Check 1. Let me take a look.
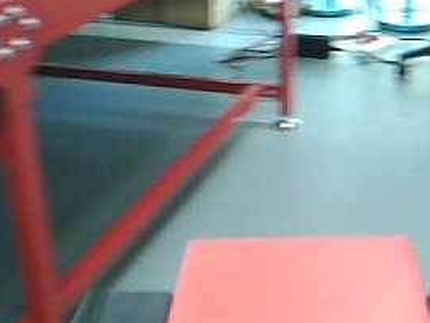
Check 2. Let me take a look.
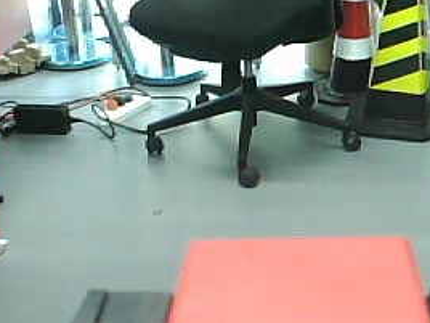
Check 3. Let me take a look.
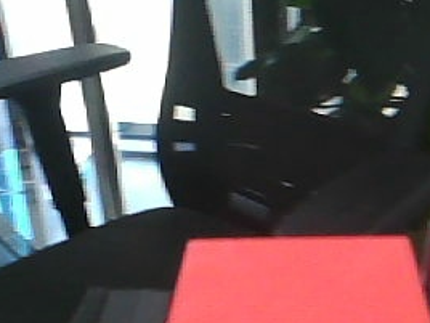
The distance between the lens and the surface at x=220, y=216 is 1.2 m.
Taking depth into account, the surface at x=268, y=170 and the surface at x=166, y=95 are 0.2 m apart.
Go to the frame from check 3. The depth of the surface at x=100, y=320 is 0.1 m.
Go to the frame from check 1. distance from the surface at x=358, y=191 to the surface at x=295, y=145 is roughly 0.4 m
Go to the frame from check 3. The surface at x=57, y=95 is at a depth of 1.1 m.
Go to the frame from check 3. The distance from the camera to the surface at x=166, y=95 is 1.2 m.
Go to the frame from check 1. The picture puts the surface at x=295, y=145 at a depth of 2.5 m.
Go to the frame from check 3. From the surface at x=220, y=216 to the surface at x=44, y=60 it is 0.3 m.
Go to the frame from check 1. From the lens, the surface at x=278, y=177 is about 2.3 m away.
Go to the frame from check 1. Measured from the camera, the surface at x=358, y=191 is 2.2 m away.
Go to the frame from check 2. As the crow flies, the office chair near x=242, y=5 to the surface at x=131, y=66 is 0.8 m.
